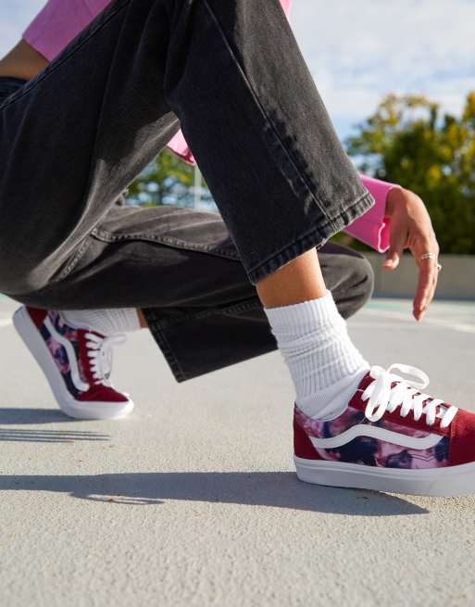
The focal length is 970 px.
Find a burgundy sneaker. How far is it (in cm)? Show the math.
Pixel: (73, 364)
Opposite edges: (23, 306), (118, 416)
Size in the image = sqrt((118 - 23)^2 + (416 - 306)^2) = 145 px
True size: about 21.2 cm
Distance = focal length * true size / size in the image = 970 * 21.2 / 145 = 141.8 cm
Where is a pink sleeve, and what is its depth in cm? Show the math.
Pixel: (374, 217)
Opposite edges: (370, 246), (378, 179)
Size in the image = sqrt((378 - 370)^2 + (246 - 179)^2) = 67 px
True size: about 8.5 cm
Distance = focal length * true size / size in the image = 970 * 8.5 / 67 = 123.1 cm
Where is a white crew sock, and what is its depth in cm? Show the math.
Pixel: (318, 355)
Opposite edges: (299, 304), (339, 413)
Size in the image = sqrt((339 - 299)^2 + (413 - 304)^2) = 116 px
True size: about 12.8 cm
Distance = focal length * true size / size in the image = 970 * 12.8 / 116 = 107.0 cm
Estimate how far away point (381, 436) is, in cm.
106.0
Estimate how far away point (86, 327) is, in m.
1.42
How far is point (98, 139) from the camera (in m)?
1.11
